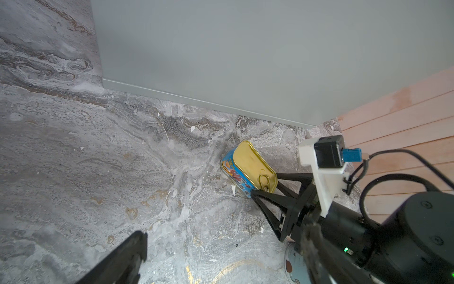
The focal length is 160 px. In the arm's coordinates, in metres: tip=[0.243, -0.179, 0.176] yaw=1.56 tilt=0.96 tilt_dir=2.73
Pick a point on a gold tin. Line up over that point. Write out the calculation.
Gold tin: at (250, 163)
Spot straight below the gripper: (164, 226)
Error right in the picture ≈ 0.121 m
Error up in the picture ≈ 0.088 m
Picture right, in the arm's axes = (cos(yaw), sin(yaw)) = (cos(1.56), sin(1.56)) = (0.011, 1.000)
Picture up, in the arm's axes = (-sin(yaw), cos(yaw)) = (-1.000, 0.011)
Move = error right · picture right + error up · picture up = 0.121 · (0.011, 1.000) + 0.088 · (-1.000, 0.011) = (-0.087, 0.122) m
Goal = tip + move = (0.243, -0.179) + (-0.087, 0.122) = (0.156, -0.057) m
Length of the move = √((-0.087)² + 0.122²) = 0.150 m
Already lined up (within 0.02 m)? 0.150 ≥ 0.02, so no
